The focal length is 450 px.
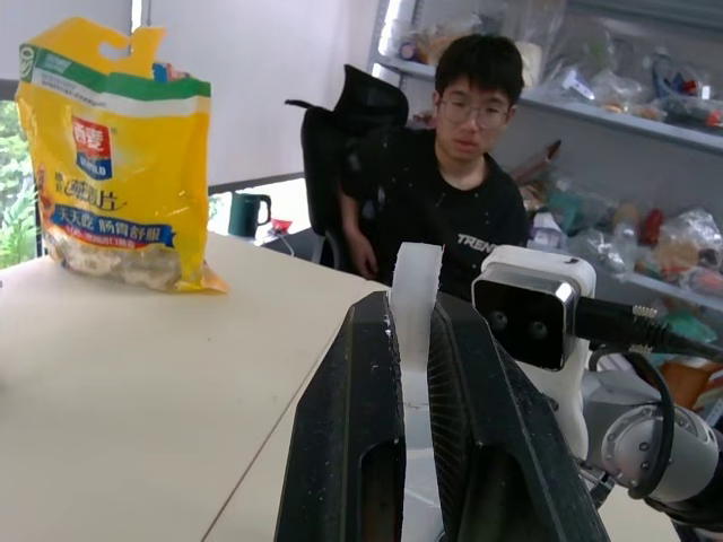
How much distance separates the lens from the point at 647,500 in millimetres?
267

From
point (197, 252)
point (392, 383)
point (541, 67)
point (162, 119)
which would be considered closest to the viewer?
point (392, 383)

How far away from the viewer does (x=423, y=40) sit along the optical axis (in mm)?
1518

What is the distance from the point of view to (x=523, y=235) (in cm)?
108.8

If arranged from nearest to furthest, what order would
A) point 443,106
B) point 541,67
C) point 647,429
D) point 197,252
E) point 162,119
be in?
point 647,429
point 162,119
point 197,252
point 443,106
point 541,67

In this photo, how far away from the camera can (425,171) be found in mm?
1026

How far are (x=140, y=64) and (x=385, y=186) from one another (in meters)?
0.694

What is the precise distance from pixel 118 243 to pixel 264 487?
322 millimetres

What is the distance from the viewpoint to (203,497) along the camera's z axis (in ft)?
1.027

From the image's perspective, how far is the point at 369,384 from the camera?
0.066 m

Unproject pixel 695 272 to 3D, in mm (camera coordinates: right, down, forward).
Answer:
(1055, -4, 1375)

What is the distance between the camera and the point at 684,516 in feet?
0.868

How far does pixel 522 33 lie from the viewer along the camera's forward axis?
1447mm

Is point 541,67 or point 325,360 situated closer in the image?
point 325,360

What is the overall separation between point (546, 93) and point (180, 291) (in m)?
1.338

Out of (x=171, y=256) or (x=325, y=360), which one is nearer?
(x=325, y=360)

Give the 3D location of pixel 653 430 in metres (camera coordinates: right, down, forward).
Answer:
(0.161, 0.086, 0.241)

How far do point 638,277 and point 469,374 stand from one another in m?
1.623

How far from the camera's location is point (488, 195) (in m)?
1.045

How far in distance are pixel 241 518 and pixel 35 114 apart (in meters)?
0.466

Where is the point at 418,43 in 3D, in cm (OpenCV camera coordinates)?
(20.4, -79.9, 152.5)

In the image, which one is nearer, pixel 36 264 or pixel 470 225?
pixel 36 264

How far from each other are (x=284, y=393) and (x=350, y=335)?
38.2 cm
